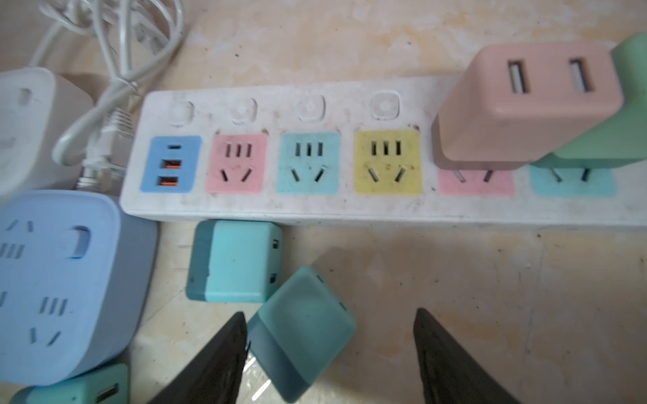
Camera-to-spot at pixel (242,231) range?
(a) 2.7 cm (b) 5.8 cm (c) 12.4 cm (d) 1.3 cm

(c) 12.4 cm

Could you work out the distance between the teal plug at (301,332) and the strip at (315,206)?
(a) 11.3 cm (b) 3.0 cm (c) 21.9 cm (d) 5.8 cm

(d) 5.8 cm

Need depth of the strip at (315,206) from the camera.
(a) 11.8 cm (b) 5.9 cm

(a) 11.8 cm

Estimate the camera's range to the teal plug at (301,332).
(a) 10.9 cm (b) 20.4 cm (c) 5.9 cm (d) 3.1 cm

(a) 10.9 cm

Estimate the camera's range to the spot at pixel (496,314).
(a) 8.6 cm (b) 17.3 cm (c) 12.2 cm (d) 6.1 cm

(c) 12.2 cm

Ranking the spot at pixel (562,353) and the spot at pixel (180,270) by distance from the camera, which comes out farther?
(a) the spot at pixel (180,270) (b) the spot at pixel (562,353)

(a) the spot at pixel (180,270)

